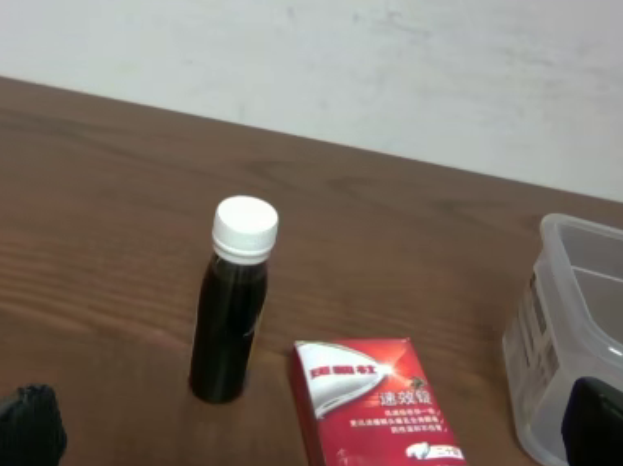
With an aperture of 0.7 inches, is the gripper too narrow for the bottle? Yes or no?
Yes.
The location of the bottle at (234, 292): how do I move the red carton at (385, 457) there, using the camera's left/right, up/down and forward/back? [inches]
2.8 to the left; 3.0 up; 0.2 forward
